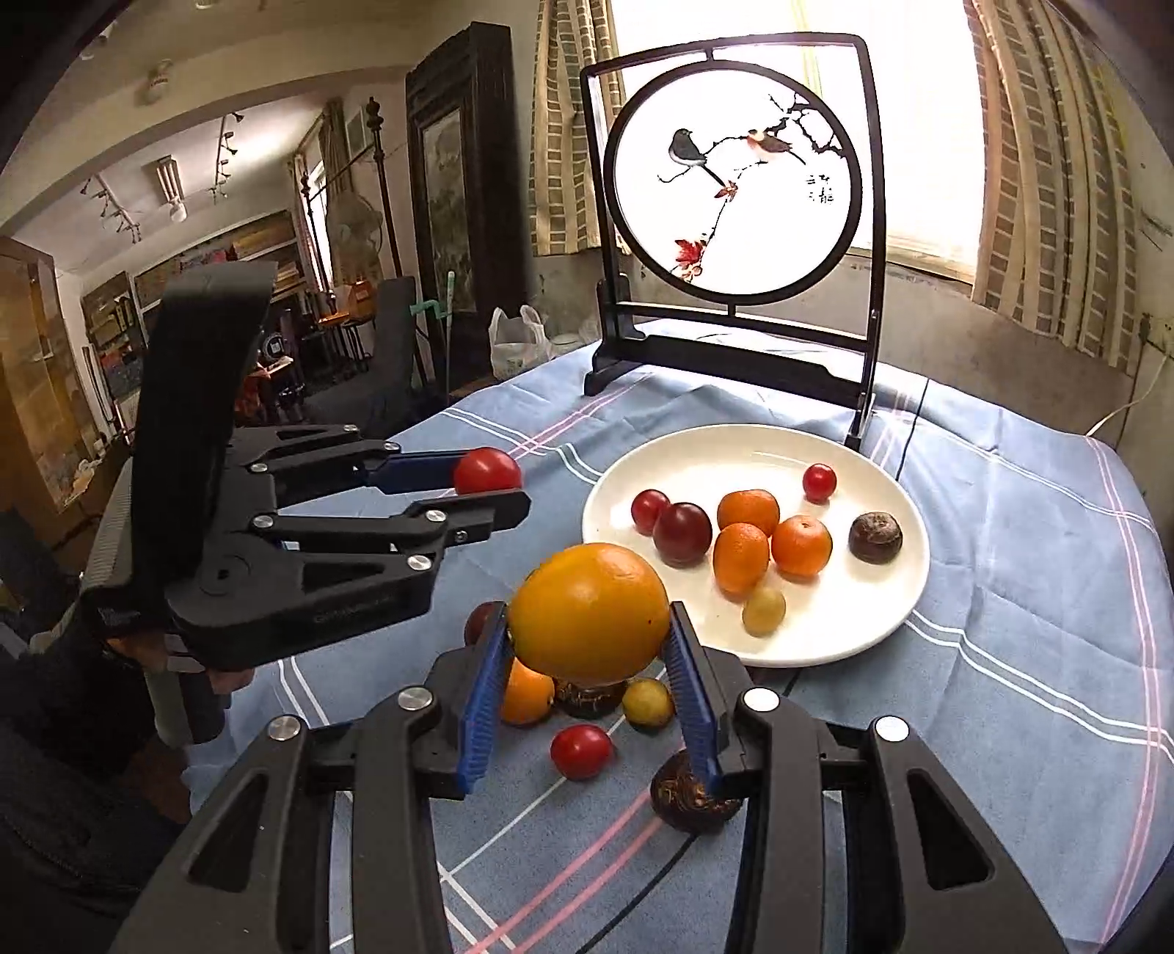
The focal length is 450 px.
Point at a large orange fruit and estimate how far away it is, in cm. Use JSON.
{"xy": [588, 617], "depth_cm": 10.3}
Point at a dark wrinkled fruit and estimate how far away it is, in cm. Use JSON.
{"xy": [682, 803], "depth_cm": 16.5}
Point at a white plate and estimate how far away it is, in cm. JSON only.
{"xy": [853, 604], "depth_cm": 25.3}
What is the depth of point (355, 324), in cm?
257.9
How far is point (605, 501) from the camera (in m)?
0.35
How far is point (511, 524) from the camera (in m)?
0.19
